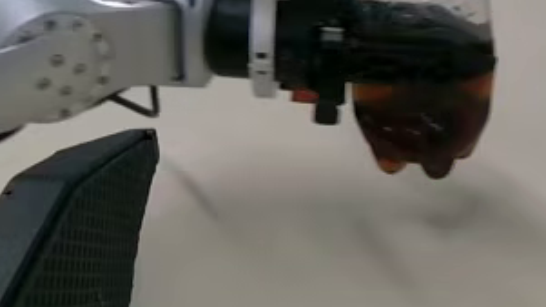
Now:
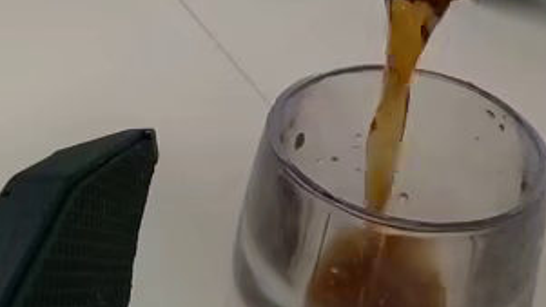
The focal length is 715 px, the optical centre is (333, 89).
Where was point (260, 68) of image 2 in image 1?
hidden
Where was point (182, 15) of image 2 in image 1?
hidden
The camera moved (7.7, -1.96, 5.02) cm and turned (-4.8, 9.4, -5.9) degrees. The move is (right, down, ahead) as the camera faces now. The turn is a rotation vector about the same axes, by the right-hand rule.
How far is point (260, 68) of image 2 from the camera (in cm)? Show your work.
In image 1: hidden, so can't triangulate
Depth ≈ 50.3 cm
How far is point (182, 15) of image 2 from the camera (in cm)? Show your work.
In image 1: hidden, so can't triangulate
Depth ≈ 55.5 cm
